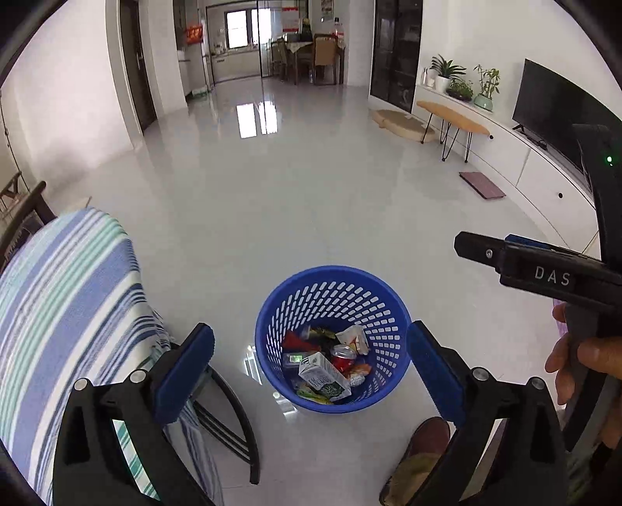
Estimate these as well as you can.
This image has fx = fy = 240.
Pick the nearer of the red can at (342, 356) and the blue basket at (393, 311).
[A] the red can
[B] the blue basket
B
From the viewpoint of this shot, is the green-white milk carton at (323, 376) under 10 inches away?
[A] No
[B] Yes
A
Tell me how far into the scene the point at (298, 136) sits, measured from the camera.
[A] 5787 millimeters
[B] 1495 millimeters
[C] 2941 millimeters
B
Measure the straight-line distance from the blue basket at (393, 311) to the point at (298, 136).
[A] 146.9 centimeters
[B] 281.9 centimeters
A
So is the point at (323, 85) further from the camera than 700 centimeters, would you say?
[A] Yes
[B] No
B
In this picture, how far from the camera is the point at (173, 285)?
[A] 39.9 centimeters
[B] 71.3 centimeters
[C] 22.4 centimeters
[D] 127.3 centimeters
B
